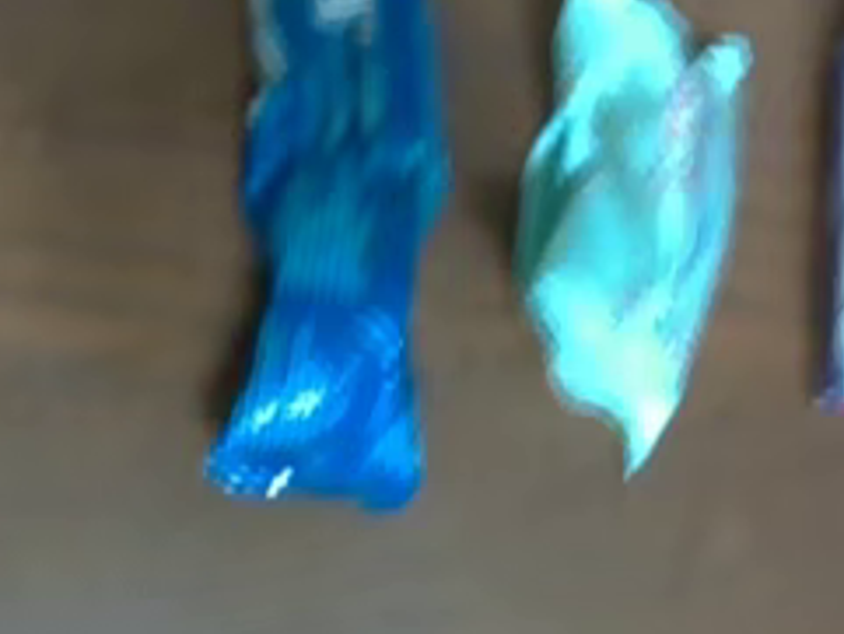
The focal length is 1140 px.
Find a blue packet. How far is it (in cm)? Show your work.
Location: (348, 117)
Endpoints: (245, 173), (444, 189)
Apparent span = sqrt((444 - 245)^2 + (189 - 173)^2) = 200 px
Actual span ≈ 5.4 cm
Distance from the camera = focal length * actual span / apparent span = 1140 * 5.4 / 200 = 30.8 cm
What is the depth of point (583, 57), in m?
0.312
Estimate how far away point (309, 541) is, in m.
0.320
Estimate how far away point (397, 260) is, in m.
0.296
